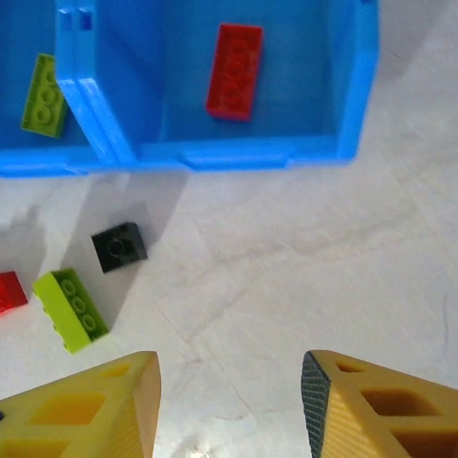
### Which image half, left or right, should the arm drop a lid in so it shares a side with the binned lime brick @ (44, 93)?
Left

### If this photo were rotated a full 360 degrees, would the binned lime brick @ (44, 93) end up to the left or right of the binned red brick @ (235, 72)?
Left

